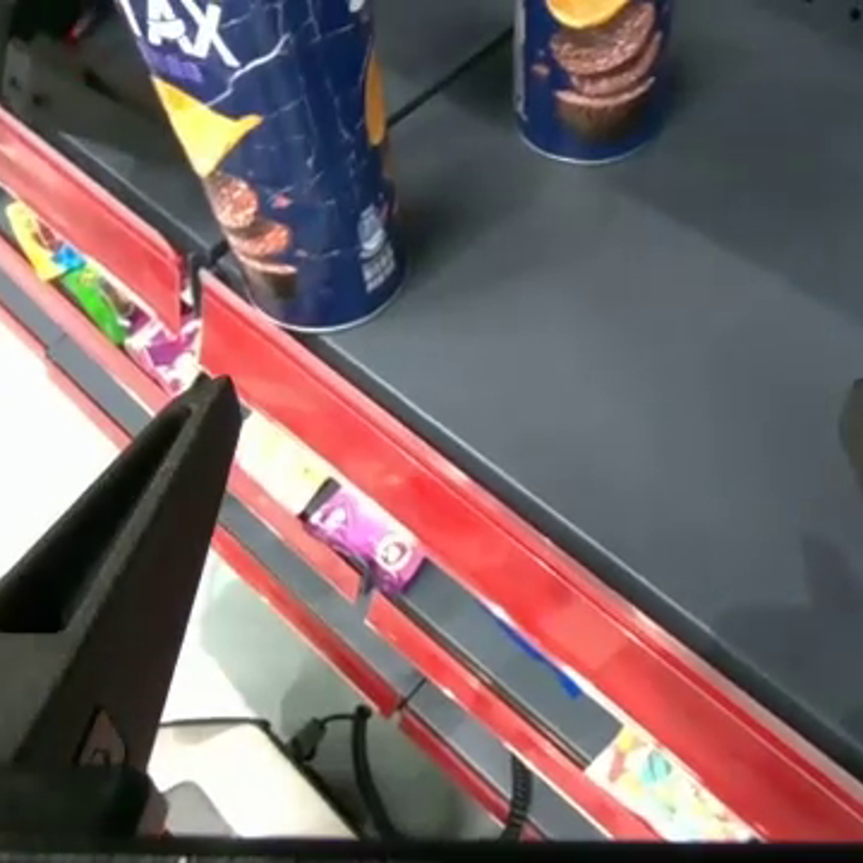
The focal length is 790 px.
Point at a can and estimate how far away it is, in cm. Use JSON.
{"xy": [588, 49], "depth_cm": 29.2}
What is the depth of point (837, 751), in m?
0.22
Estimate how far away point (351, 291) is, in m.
0.28
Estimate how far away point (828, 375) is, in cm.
28.2
